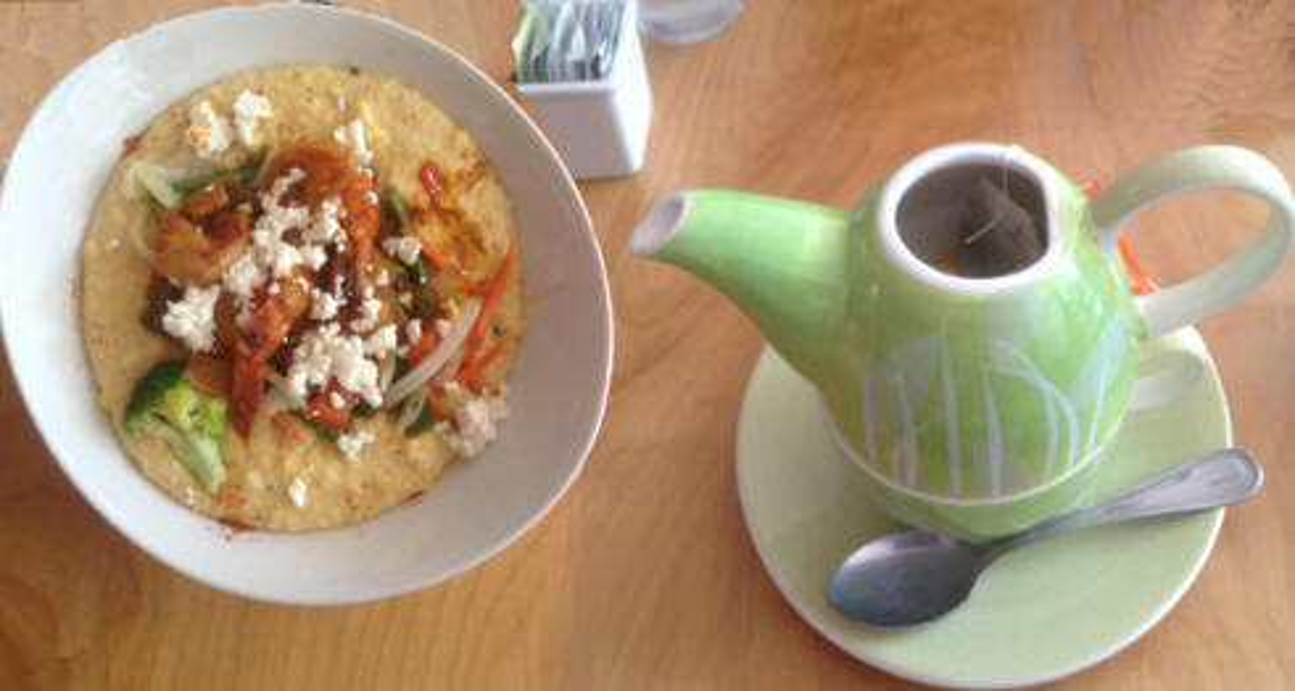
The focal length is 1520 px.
Compute the depth of the surface at [882, 565] in camera coordinates. Measure in cm. Roughly is fine.
48 cm
How far away from the viewer does the broccoli floret located at [180, 420] sit? Measure in cm. Roughly is fine.
50 cm
Give the 3D distance separating the broccoli floret located at [180, 420] and the surface at [1288, 399]. Measure in cm. Roughly is fine.
37 cm
hey which is further back, the surface at [1064, 370] or the sliced carrot located at [491, 301]
the sliced carrot located at [491, 301]
The metal spoon located at [956, 565] is how far from the camera? Measure in cm. Roughly is fine.
48 cm
what is distance of the surface at [963, 167] to the camera
Measure in cm. Roughly is fine.
43 cm
